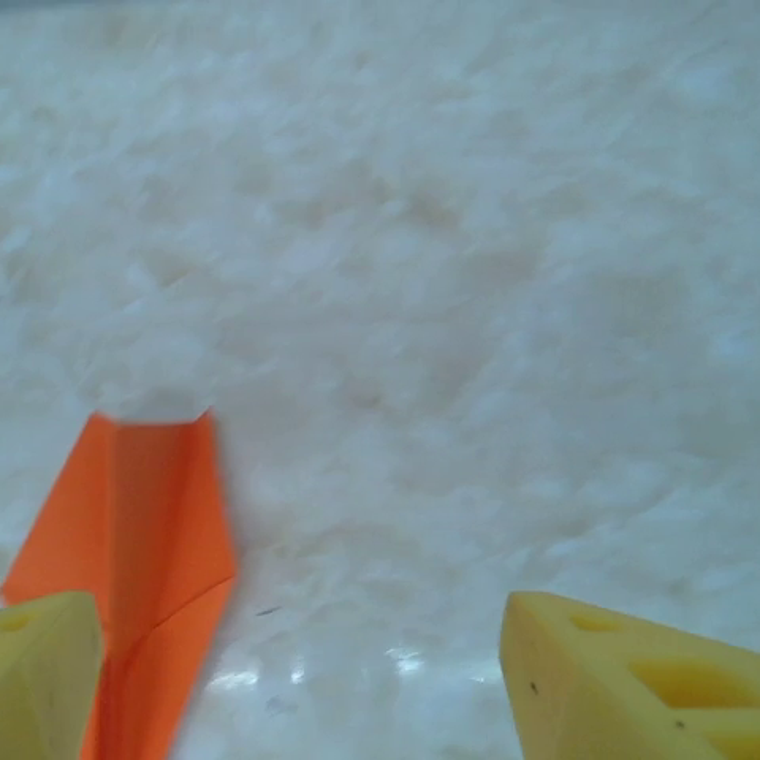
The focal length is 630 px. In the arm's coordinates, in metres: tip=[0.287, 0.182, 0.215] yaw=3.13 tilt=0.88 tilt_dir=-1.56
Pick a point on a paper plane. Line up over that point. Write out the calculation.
Paper plane: pixel (132, 554)
Spot straight below the gripper: (313, 652)
Offset right in the picture ~ -0.088 m
Offset up in the picture ~ 0.044 m
Picture right, in the arm's axes = (cos(yaw), sin(yaw)) = (cos(3.13), sin(3.13)) = (-1.000, 0.012)
Picture up, in the arm's axes = (-sin(yaw), cos(yaw)) = (-0.012, -1.000)
Move = offset right * picture right + offset up * picture up = -0.088 * (-1.000, 0.012) + 0.044 * (-0.012, -1.000) = (0.087, -0.045) m
Goal = tip + move = (0.287, 0.182) + (0.087, -0.045) = (0.374, 0.137) m
Length of the move = sqrt(0.087**2 + (-0.045)**2) = 0.098 m
Lined up before the move (within 0.02 m)? 0.098 >= 0.02, so no
